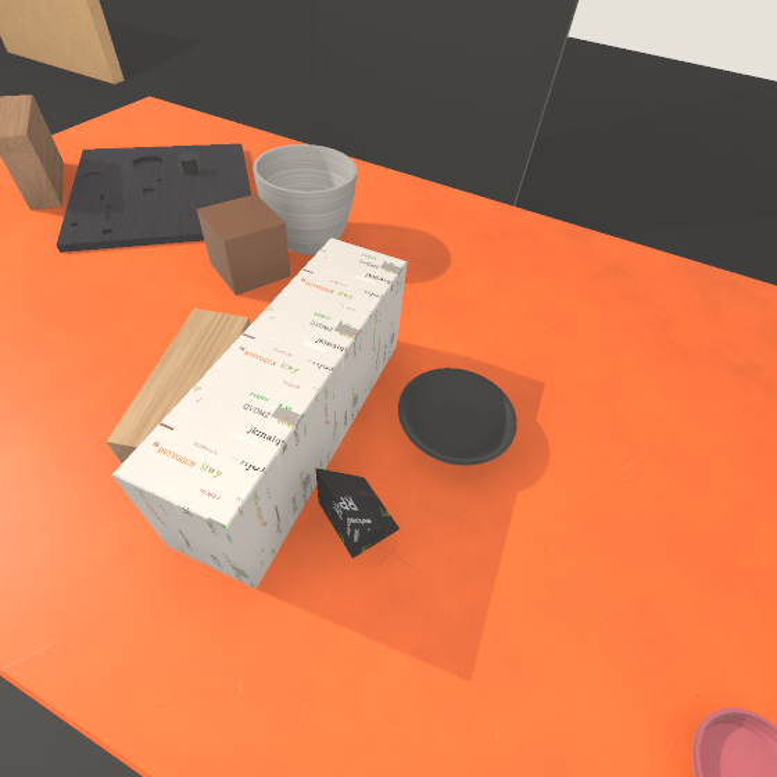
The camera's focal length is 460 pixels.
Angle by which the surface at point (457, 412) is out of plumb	90°
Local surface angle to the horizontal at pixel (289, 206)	84°
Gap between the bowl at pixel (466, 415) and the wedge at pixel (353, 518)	1.6 inches
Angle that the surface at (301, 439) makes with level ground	90°
